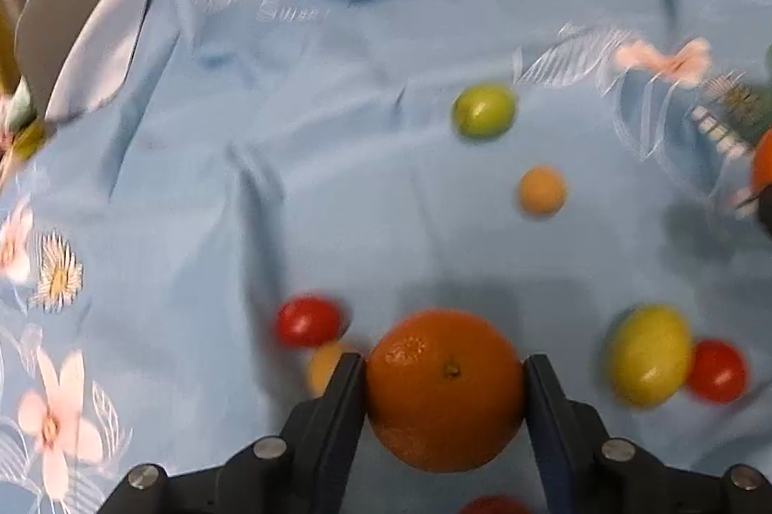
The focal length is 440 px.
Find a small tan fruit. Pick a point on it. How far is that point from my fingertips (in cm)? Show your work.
Where the fingertips would meet: at (450, 370), depth: about 13.1 cm
Small tan fruit: at (542, 192), depth: about 22.1 cm
Ahead = object depth - fingertip depth = 22.1 - 13.1 = 9.0 cm
Right of the fingertips: about 4.7 cm
Down from the fingertips: about -6.7 cm
Total distance = sqrt(ahead^2 + right^2 + down^2) = sqrt(9.0^2 + 4.7^2 + (-6.7)^2) = 12.2 cm
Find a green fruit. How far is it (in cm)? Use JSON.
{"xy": [484, 112], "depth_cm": 25.5}
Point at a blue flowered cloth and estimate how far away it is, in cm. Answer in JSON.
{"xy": [234, 217], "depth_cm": 20.6}
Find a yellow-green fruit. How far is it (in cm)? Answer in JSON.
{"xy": [650, 355], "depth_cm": 15.1}
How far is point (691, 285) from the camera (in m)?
0.199
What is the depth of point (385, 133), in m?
0.270
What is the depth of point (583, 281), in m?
0.207
